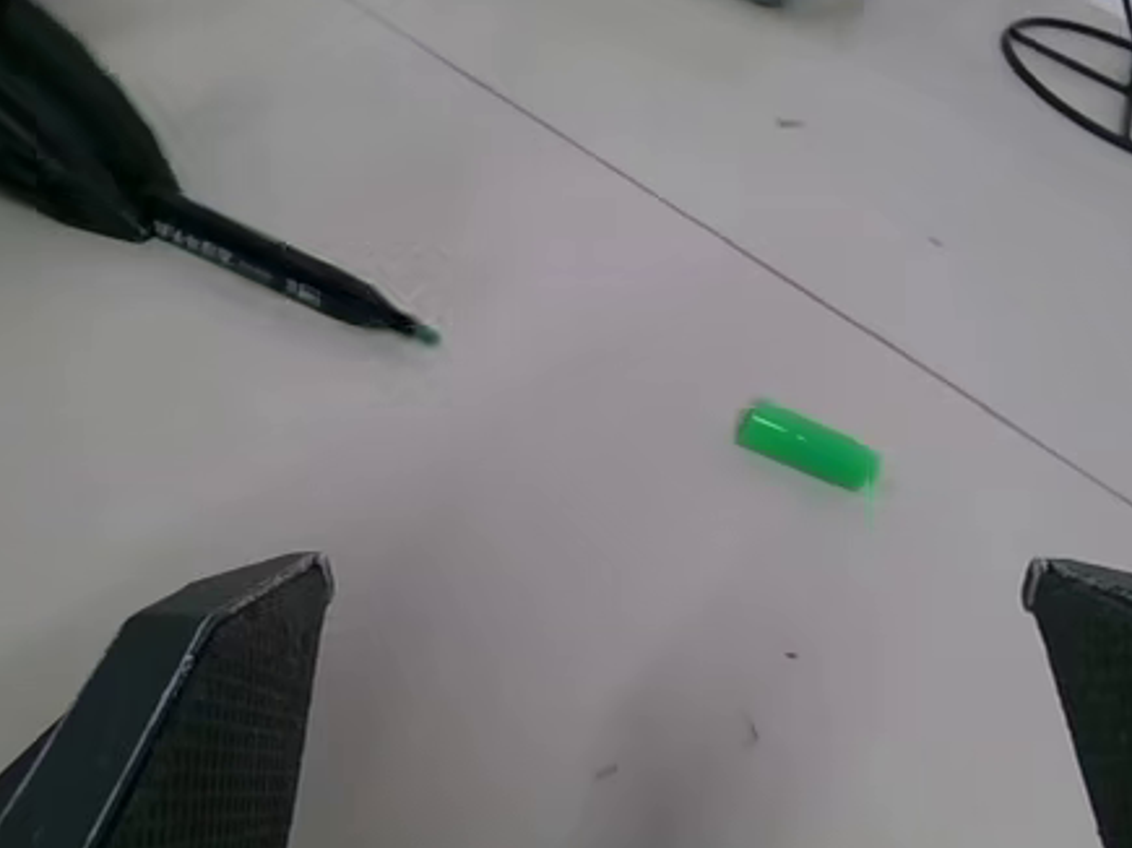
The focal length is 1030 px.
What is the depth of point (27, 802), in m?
0.06
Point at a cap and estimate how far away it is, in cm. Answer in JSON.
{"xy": [805, 446], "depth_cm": 25.9}
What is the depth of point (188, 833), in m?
0.07
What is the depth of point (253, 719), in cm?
8.1
